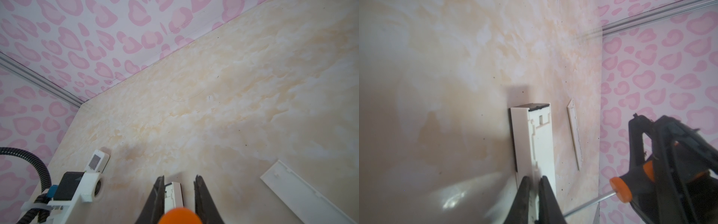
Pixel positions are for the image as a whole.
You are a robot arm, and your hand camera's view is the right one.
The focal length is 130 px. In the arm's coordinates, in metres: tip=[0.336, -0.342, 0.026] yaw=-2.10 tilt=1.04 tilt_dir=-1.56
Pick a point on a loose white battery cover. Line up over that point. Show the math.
Loose white battery cover: pixel (574, 133)
Spot straight below the gripper: (513, 176)
Error right in the picture ~ 0.160 m
Error up in the picture ~ 0.012 m
Picture right, in the arm's axes = (cos(yaw), sin(yaw)) = (cos(-2.10), sin(-2.10)) = (-0.505, -0.863)
Picture up, in the arm's axes = (-sin(yaw), cos(yaw)) = (0.863, -0.505)
Move = error right * picture right + error up * picture up = 0.160 * (-0.505, -0.863) + 0.012 * (0.863, -0.505) = (-0.070, -0.144) m
New position = tip + move = (0.336, -0.342) + (-0.070, -0.144) = (0.266, -0.486) m
Distance to move = sqrt((-0.070)**2 + (-0.144)**2) = 0.160 m
Lined up to begin with (within 0.02 m)? 0.160 >= 0.02, so no
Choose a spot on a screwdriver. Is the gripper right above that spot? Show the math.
Screwdriver: pixel (621, 189)
Spot straight below the gripper: (513, 176)
Error right in the picture ~ 0.050 m
Error up in the picture ~ -0.010 m
Picture right, in the arm's axes = (cos(yaw), sin(yaw)) = (cos(-2.10), sin(-2.10)) = (-0.505, -0.863)
Picture up, in the arm's axes = (-sin(yaw), cos(yaw)) = (0.863, -0.505)
Move = error right * picture right + error up * picture up = 0.050 * (-0.505, -0.863) + (-0.010) * (0.863, -0.505) = (-0.034, -0.038) m
New position = tip + move = (0.336, -0.342) + (-0.034, -0.038) = (0.302, -0.380) m
Distance to move = sqrt((-0.034)**2 + (-0.038)**2) = 0.051 m
Lined up (within 0.02 m)? 0.051 >= 0.02, so no
